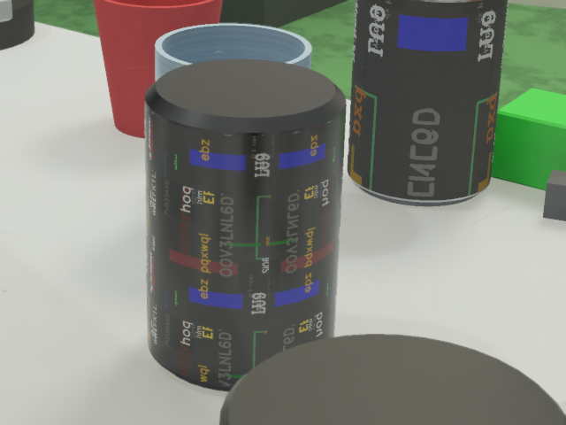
- What's the z-distance of the can at [240, 214] from the camera? (Unit: centimeters) Digits only.
= 48.5
- depth of the surface at [391, 343]
(Unit: centimeters) Digits only.
= 33.1
- If I'm looking through this camera, how far away is the surface at [422, 35]? (Unit: centimeters) Digits only.
= 64.5
